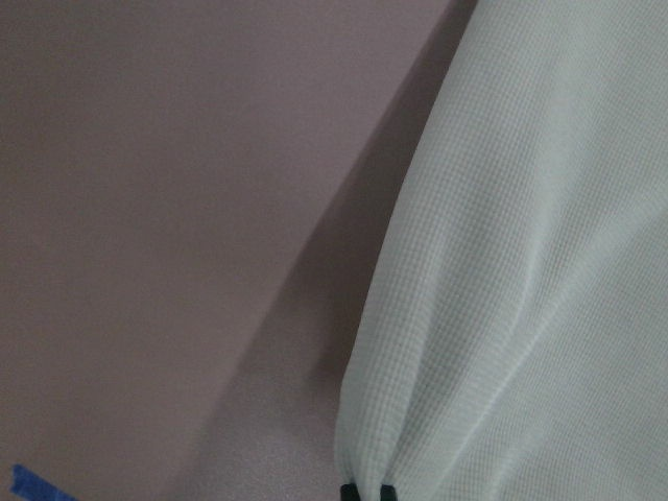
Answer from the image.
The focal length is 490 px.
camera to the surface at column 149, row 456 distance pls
19.1 cm.
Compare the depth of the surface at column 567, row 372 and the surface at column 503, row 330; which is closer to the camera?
The surface at column 503, row 330.
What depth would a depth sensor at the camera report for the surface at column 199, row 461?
19.4 cm.
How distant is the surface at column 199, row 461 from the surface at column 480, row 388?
11.4 cm.
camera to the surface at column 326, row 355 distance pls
20.2 cm.
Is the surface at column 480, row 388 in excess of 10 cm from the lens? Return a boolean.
True
